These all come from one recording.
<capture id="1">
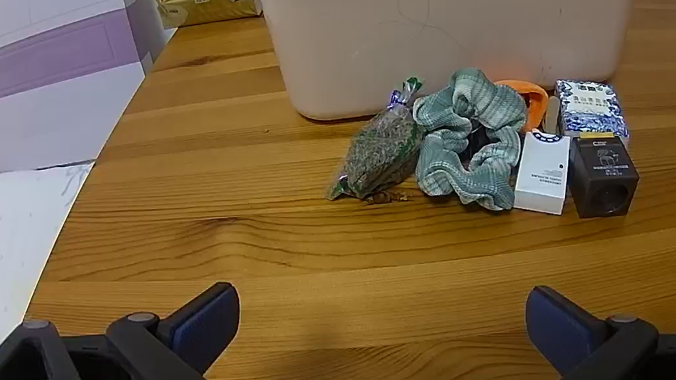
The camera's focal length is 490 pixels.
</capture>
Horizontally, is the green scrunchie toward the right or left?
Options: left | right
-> right
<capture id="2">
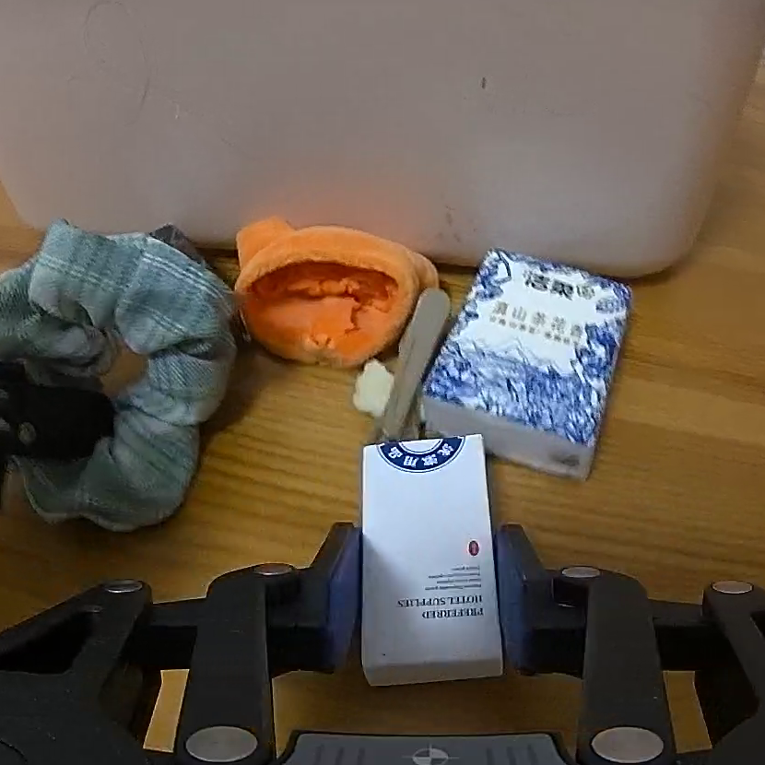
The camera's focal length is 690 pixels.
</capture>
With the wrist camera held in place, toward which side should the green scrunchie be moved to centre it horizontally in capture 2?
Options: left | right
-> right
